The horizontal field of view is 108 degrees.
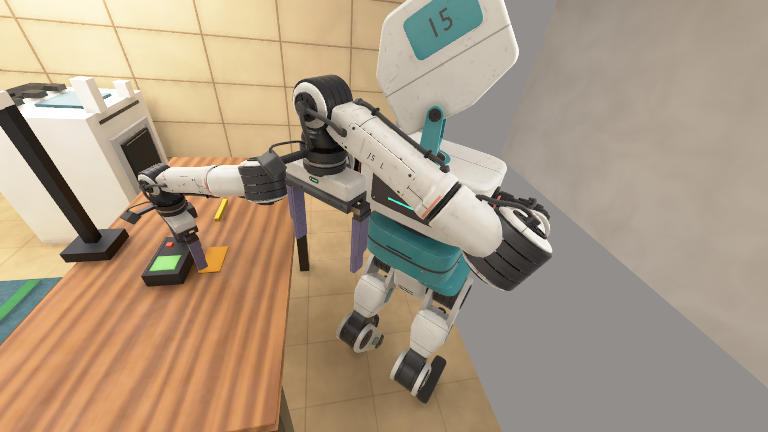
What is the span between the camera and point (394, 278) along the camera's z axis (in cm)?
102.5

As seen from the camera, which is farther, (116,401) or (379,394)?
(379,394)

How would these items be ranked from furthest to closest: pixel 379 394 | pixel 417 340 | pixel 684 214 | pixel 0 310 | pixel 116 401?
pixel 684 214 > pixel 0 310 > pixel 379 394 > pixel 417 340 > pixel 116 401

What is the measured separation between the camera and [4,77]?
1.825 meters

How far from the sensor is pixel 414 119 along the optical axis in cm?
58.5

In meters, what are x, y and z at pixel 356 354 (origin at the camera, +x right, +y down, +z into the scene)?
(-0.143, 0.723, 1.462)

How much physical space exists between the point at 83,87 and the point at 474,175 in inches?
80.86

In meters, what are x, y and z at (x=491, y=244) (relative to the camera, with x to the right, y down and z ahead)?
(0.123, 0.033, 0.320)

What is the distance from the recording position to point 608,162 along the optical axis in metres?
2.344

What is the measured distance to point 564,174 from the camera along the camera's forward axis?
2774mm

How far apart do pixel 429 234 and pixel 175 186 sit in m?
0.576

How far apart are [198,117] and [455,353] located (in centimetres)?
246.3

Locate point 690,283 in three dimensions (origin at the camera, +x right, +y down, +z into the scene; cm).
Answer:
(201.7, 44.4, 184.4)

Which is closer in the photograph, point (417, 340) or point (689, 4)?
point (417, 340)

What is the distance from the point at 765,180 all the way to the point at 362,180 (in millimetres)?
2375

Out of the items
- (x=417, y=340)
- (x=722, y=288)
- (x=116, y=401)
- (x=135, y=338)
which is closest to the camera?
(x=116, y=401)

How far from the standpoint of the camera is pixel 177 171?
1.971 ft

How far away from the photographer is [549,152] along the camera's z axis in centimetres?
294.7

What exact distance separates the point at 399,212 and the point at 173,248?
27.19 inches

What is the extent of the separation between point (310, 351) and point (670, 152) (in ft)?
8.702

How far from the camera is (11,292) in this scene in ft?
5.050

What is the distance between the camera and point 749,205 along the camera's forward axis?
1.577 m
